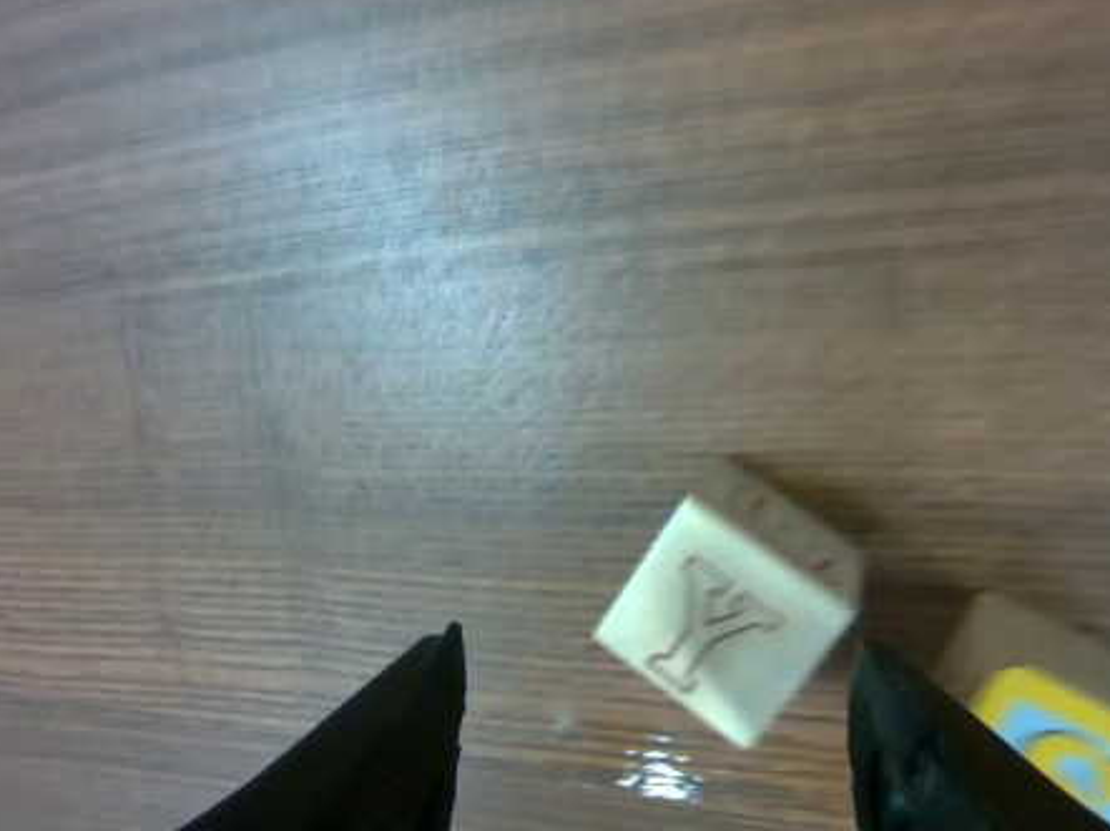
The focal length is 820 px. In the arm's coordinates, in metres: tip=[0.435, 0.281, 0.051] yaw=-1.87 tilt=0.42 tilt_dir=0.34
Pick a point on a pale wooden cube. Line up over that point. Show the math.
Pale wooden cube: at (732, 613)
Where the gripper would land: (712, 577)
Error right in the image ≈ 0.003 m
Error up in the image ≈ -0.005 m
Image right, in the arm's axes = (cos(yaw), sin(yaw)) = (cos(-1.87), sin(-1.87)) = (-0.295, -0.956)
Image up, in the arm's axes = (-sin(yaw), cos(yaw)) = (0.956, -0.295)
Move = error right × image right + error up × image up = 0.003 × (-0.295, -0.956) + (-0.005) × (0.956, -0.295) = (-0.006, -0.001) m
Target = tip + move = (0.435, 0.281) + (-0.006, -0.001) = (0.429, 0.280) m
Length of the move = √((-0.006)² + (-0.001)²) = 0.006 m
Already lined up (within 0.02 m)? 0.006 < 0.02, so yes
